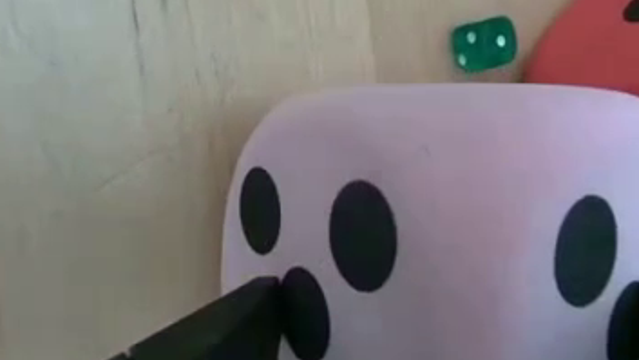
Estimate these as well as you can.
Which side of the pink die near [457, 212] do I nudge, left or right, so it ends up farther from the middle of the image?
a) left b) right
-> a) left
In photo terms, if a rope tied to the green die near [486, 44] is pulled rightwards, does the green die near [486, 44] move toward the centre or away from the centre?
a) away from the centre b) toward the centre
-> a) away from the centre
